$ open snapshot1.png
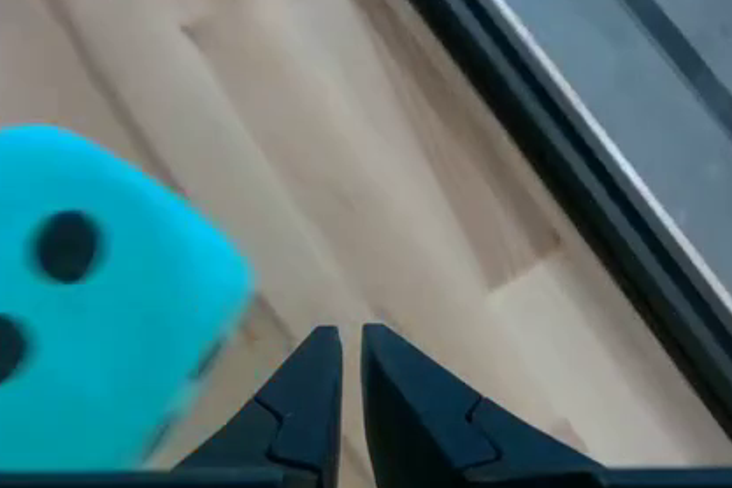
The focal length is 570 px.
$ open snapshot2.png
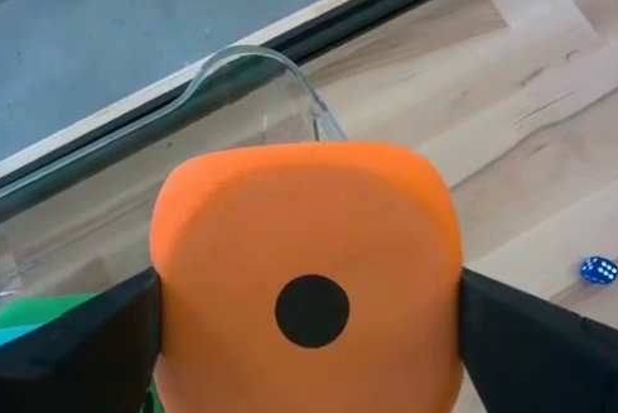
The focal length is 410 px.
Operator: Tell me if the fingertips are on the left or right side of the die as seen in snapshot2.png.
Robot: left
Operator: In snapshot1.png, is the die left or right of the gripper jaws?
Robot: left
